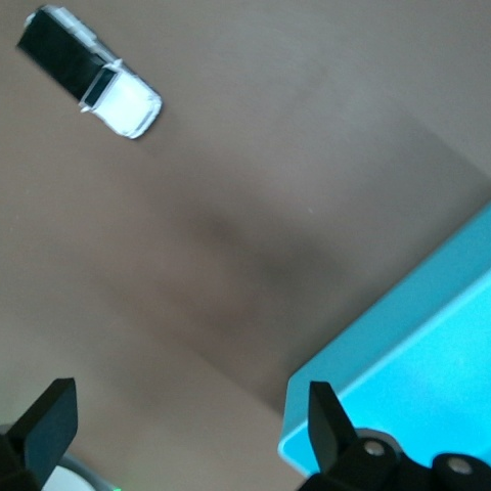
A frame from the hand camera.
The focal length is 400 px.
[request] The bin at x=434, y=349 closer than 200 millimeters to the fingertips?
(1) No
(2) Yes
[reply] 1
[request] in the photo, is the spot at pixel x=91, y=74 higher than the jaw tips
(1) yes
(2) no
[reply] 1
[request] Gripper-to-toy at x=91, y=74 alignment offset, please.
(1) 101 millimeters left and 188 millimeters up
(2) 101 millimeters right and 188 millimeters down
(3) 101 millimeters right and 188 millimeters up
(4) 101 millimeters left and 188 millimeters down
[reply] 1
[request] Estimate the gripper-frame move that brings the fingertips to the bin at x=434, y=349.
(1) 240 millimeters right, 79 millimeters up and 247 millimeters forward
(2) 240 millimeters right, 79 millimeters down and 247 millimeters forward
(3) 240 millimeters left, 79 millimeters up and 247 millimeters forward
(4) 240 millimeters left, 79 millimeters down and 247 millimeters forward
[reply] 2
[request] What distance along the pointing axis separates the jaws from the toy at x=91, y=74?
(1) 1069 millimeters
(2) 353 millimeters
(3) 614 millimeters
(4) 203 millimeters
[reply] 4
